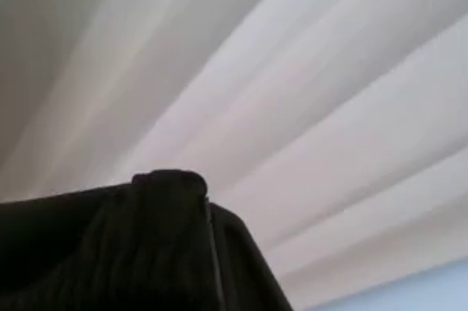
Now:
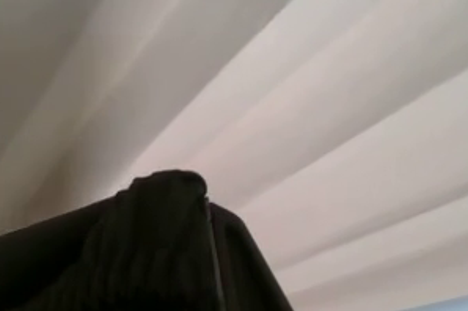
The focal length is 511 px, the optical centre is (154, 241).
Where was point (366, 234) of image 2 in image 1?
[359, 205]
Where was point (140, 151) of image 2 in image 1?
[144, 133]
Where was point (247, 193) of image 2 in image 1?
[246, 166]
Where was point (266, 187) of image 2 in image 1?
[265, 161]
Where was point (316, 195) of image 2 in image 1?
[311, 167]
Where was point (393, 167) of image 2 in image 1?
[381, 135]
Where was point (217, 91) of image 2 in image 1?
[219, 66]
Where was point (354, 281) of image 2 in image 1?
[350, 255]
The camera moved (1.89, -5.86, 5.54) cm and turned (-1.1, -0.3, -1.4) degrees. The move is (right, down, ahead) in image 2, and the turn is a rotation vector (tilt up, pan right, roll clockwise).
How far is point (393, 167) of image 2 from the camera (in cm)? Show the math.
In image 1: (381, 135)
Lens distortion: small
Corrected for the turn = (381, 135) rotated by (1.1, 0.3, 1.4) degrees = (388, 130)
Disparity in y = 130 - 167 = -37 px
Pixels from centre = 130 - 241 = -111 px
Depth = (focal length · move down - pixels from centre · move ahead) / disparity = (511 · (-5.86) - (-111) · 5.54) / (-37) = (-2994.46 - (-614.94)) / (-37) = -2379.52 / (-37) = 64.3 cm
